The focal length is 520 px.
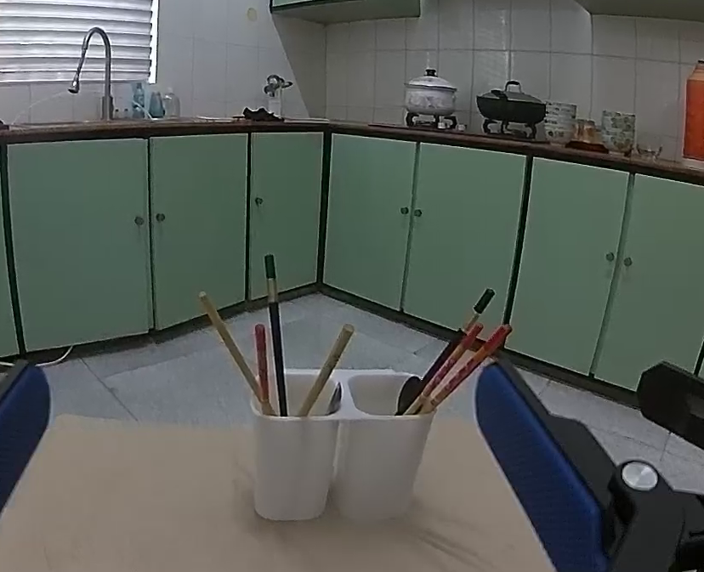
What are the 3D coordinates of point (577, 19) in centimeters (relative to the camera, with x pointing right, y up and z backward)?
(101.6, 108.4, -188.5)

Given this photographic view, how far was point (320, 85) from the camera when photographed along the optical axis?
2849mm

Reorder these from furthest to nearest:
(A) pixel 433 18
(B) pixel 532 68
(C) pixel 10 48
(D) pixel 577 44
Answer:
1. (A) pixel 433 18
2. (B) pixel 532 68
3. (D) pixel 577 44
4. (C) pixel 10 48

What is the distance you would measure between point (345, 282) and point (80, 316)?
1177mm

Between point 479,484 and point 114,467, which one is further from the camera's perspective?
point 479,484

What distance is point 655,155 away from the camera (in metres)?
1.62

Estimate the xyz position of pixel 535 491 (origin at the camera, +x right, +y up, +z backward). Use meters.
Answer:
(0.039, -0.043, -0.098)

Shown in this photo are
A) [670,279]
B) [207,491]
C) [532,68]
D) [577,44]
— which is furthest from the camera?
[532,68]

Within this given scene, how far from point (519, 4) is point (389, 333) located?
156.1 centimetres

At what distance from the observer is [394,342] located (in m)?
2.02

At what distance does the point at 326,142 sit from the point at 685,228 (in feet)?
4.99

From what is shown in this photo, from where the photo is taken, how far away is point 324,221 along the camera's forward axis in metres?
2.37

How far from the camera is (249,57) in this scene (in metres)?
2.44

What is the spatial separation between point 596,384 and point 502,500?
1.39 metres

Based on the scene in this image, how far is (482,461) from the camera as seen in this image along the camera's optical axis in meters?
0.54

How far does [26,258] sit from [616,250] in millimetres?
1850

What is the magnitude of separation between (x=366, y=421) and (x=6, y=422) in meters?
0.34

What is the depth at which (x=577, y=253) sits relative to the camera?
1627 mm

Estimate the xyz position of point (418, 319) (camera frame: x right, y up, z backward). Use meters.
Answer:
(0.275, -0.137, -2.139)

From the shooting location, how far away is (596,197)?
1.54 meters

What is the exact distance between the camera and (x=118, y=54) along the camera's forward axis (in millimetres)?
1918

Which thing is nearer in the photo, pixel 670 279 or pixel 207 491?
pixel 207 491

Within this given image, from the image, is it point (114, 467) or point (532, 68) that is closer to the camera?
point (114, 467)
